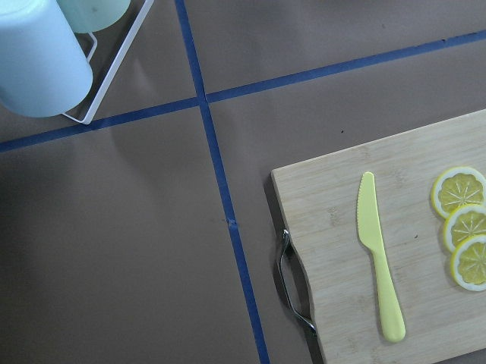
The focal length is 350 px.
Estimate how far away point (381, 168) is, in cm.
36.3
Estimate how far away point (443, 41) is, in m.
0.377
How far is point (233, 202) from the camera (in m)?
0.373
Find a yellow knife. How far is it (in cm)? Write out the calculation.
Pixel: (367, 208)
Endpoints: (361, 181), (394, 342)
Size in the image = √((394 − 361)² + (342 − 181)²) = 164 px
Real size ≈ 16.9 cm
Distance from the camera = focal length × real size ÷ size in the image = 350 × 16.9 ÷ 164 = 36.1 cm
